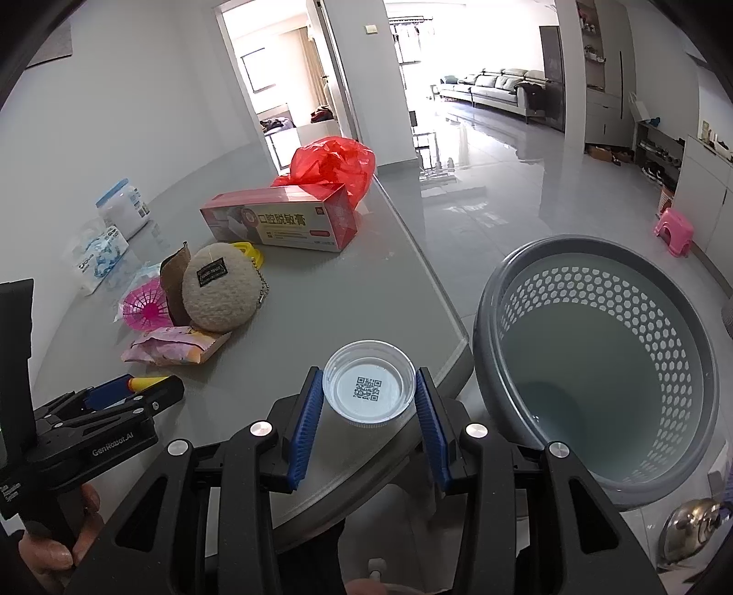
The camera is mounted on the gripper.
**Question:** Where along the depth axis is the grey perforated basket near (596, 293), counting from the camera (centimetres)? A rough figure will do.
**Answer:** Roughly 26 centimeters from the viewpoint.

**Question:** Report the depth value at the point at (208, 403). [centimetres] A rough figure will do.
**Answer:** 17 centimeters.

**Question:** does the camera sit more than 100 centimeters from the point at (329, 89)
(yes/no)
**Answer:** Yes

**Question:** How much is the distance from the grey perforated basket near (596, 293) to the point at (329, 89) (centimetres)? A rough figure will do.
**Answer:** roughly 338 centimeters

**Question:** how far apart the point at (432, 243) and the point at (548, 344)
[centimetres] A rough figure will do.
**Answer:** Estimated: 121 centimeters.

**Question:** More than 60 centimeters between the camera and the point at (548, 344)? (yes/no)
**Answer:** No

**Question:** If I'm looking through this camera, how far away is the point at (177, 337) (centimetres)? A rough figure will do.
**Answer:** It's roughly 18 centimeters from the lens.

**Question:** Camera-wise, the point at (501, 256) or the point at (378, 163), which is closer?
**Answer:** The point at (501, 256) is closest.

